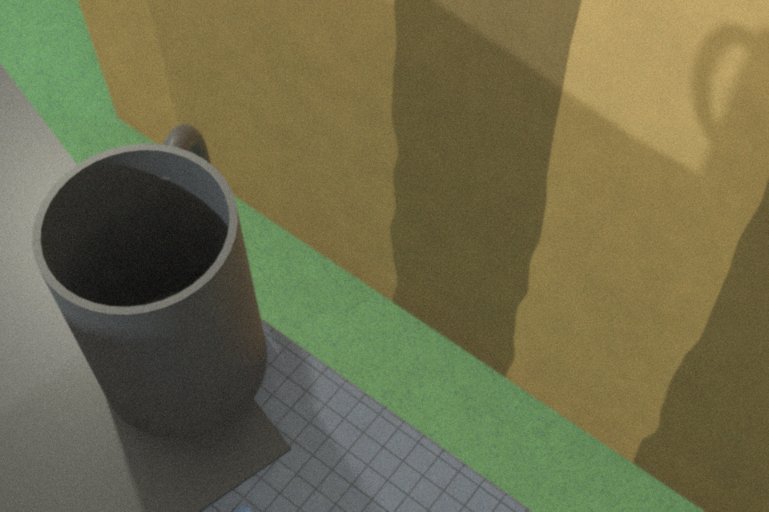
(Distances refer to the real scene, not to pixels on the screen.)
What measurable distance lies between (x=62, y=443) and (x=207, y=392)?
0.076 metres

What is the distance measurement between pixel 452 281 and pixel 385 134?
199mm

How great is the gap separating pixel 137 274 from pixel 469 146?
1.693 ft

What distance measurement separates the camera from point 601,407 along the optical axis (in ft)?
3.763

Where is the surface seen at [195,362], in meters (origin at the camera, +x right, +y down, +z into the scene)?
(-0.072, 0.040, 0.427)

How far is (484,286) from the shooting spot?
1125 mm

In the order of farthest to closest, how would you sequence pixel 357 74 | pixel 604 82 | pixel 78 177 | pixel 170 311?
pixel 357 74, pixel 604 82, pixel 78 177, pixel 170 311

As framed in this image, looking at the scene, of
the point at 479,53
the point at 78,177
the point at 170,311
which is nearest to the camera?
the point at 170,311

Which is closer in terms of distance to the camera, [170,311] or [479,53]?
[170,311]

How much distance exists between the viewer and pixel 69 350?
501 mm

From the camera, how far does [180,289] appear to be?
0.511m

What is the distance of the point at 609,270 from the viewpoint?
3.140 ft

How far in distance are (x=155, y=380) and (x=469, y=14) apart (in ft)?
1.603

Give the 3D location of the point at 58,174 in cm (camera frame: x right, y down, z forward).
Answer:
(-16.1, -4.1, 55.3)

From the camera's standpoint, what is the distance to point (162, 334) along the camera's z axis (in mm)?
401

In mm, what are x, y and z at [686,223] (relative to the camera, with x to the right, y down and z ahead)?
(228, -24, 845)

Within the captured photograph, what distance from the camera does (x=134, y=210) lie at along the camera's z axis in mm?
454

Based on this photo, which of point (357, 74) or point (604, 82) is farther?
point (357, 74)

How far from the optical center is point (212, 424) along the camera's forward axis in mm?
476

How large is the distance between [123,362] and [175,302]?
0.047 metres

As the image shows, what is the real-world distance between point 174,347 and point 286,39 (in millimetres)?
664

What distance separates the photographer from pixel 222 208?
431mm

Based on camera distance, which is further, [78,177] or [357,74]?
[357,74]
